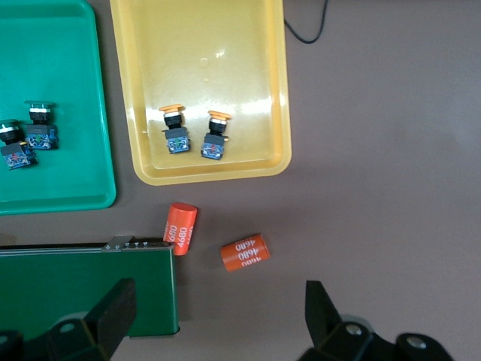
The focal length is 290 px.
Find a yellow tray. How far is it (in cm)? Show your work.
Location: (204, 45)
Edge pixels: (123, 93), (287, 83)
Apparent span = √((287 − 123)² + (93 − 83)²) = 164 px
Physical span ≈ 26.6 cm
Depth = focal length × physical span / apparent span = 290 × 26.6 / 164 = 47.0 cm
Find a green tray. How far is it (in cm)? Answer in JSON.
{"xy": [52, 45], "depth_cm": 47.5}
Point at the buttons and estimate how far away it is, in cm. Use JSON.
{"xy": [174, 130], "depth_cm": 47.7}
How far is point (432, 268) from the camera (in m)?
0.567
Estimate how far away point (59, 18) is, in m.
0.469
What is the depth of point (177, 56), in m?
0.484
